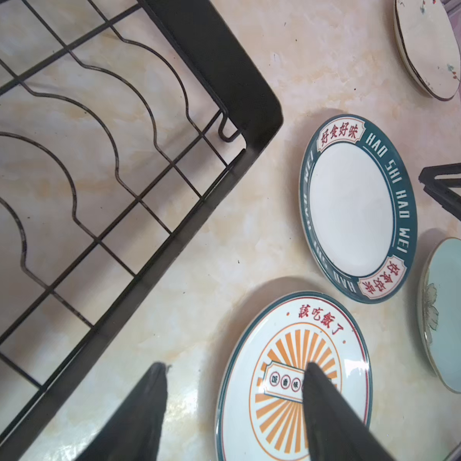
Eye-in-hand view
Query: Quick one: fingertip distance to the pale blue-green plate at (453, 308)? A rough figure will do. Tell me briefly.
Result: I estimate 18 inches.
Query: The teal-rimmed white plate at (356, 194) — left of the gripper or not? Answer yes or no.
Result: No
Query: Along the direction of approach, how far does the teal-rimmed white plate at (356, 194) lie ahead of the tips? A rough figure will do. Tell me briefly.
Result: Something like 10 inches.
